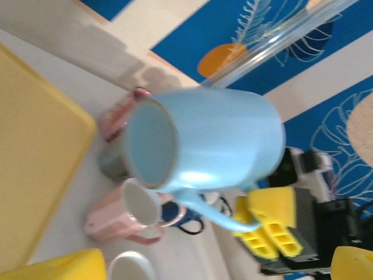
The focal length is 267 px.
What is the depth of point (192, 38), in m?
0.700
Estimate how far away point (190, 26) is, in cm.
66.1
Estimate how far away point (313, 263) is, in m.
0.226
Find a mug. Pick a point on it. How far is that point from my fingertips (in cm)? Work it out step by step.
Where the fingertips would meet: at (218, 260), depth ≈ 9.4 cm
Mug: at (213, 139), depth ≈ 16.5 cm
Ahead = object depth − fingertip depth = 16.5 − 9.4 = 7.1 cm
Right of the fingertips ≈ -0.2 cm
Down from the fingertips ≈ -4.9 cm
Distance = √(ahead² + right² + down²) = √(7.1² + (-0.2)² + (-4.9)²) = 8.6 cm
